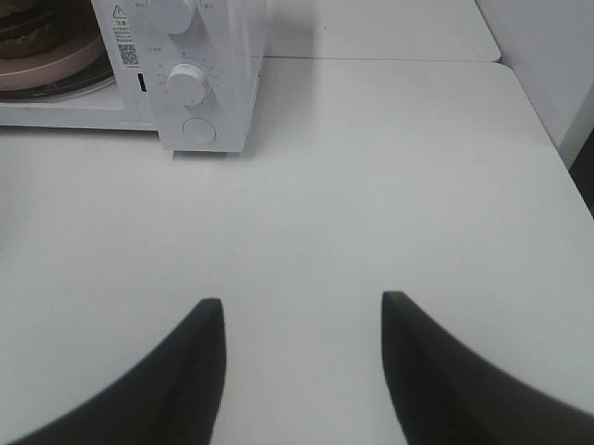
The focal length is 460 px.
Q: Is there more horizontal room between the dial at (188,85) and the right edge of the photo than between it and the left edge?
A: yes
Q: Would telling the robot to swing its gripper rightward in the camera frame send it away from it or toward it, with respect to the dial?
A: away from it
